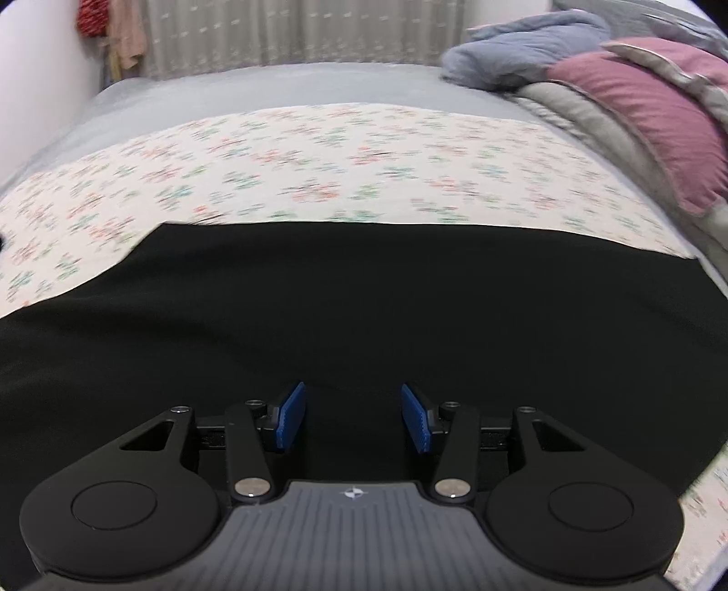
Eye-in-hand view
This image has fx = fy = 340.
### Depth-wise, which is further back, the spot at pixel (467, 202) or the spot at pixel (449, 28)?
the spot at pixel (449, 28)

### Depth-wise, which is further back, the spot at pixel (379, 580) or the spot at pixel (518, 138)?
the spot at pixel (518, 138)

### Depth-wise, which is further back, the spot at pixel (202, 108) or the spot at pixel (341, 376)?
the spot at pixel (202, 108)

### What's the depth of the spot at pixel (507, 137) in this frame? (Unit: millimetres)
478 mm

